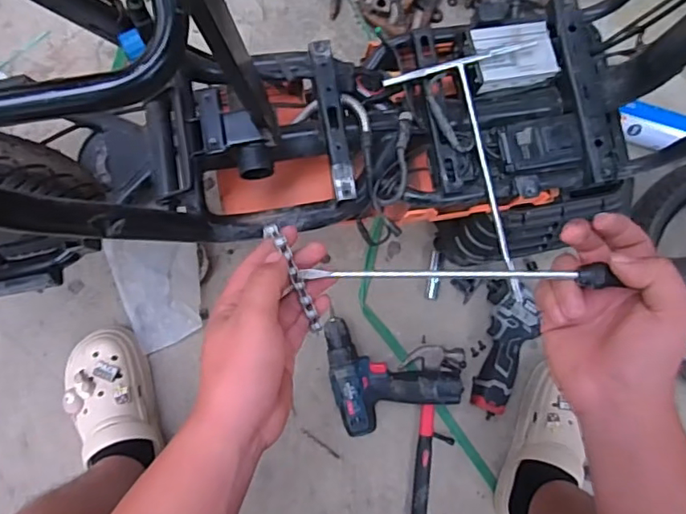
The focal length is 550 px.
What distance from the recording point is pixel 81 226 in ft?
1.556

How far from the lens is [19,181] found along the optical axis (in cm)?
60.2

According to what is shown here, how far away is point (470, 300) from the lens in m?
0.931

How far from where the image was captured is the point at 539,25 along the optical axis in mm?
684

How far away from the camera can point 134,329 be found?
0.886 meters

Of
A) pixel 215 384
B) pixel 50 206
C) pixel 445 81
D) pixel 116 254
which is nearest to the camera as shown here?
pixel 215 384

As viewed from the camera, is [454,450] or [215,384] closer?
[215,384]

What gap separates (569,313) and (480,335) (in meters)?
0.560

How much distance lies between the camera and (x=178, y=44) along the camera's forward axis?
0.303 meters

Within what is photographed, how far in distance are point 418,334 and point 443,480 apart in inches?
9.58

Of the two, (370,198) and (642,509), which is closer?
(642,509)

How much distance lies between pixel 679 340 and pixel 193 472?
0.306 meters

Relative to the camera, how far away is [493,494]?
0.895 m

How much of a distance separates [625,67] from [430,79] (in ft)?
0.743

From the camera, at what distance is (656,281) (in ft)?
1.116

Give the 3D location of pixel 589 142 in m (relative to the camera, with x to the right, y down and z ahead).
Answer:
(0.288, -0.133, 0.652)

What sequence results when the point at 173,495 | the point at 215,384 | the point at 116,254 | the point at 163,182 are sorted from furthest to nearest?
the point at 116,254 → the point at 163,182 → the point at 215,384 → the point at 173,495

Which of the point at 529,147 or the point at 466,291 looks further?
the point at 466,291

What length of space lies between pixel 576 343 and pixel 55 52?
970 mm

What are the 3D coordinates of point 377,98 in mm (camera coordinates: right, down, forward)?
(41, -190, 676)

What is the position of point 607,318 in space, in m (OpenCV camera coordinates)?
(0.184, 0.043, 0.381)

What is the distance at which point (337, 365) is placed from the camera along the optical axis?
855mm

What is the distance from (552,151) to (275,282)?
0.427 m
